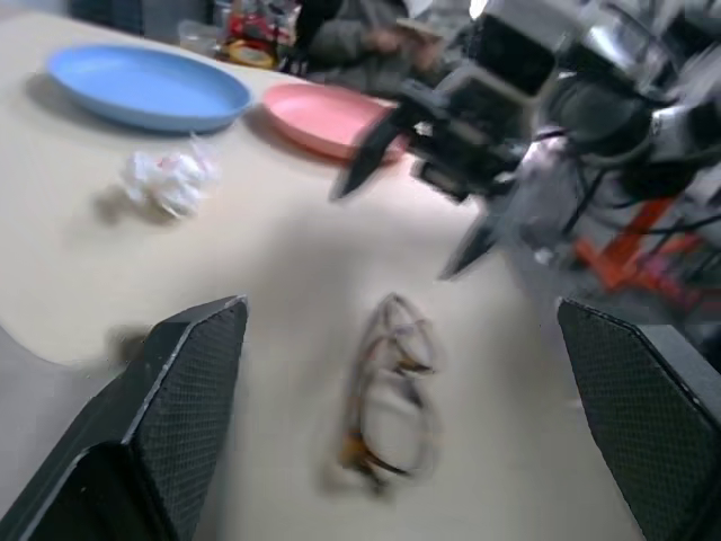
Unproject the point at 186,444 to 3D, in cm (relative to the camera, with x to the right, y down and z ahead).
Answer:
(-2.8, 2.7, 6.9)

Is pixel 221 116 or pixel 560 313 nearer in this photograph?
pixel 560 313

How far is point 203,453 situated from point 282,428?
0.14m

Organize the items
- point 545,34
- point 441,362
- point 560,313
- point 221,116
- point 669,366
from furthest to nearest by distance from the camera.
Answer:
point 221,116 > point 441,362 > point 545,34 > point 560,313 > point 669,366

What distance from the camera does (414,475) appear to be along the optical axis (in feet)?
0.68

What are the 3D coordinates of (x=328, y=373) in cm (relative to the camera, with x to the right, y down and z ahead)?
(-1.8, 5.6, 24.3)

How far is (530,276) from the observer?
388mm

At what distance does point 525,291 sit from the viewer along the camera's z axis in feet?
1.20

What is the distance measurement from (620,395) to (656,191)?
0.38m

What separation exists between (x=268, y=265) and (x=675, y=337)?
25.9cm

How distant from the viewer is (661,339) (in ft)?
0.23

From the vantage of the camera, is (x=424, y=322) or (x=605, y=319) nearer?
(x=605, y=319)

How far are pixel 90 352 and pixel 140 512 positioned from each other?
0.18m

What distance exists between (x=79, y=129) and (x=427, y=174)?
312 millimetres

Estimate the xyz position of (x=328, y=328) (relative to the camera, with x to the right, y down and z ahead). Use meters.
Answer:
(-0.020, 0.035, 0.271)

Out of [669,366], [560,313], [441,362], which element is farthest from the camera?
[441,362]

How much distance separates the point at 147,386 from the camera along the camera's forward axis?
65mm

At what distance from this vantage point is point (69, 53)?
465mm

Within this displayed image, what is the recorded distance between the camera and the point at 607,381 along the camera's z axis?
8.1 cm

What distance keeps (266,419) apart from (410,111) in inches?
6.97

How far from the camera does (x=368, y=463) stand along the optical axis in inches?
8.14

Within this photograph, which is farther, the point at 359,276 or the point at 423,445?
the point at 359,276

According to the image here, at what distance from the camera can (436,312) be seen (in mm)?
310
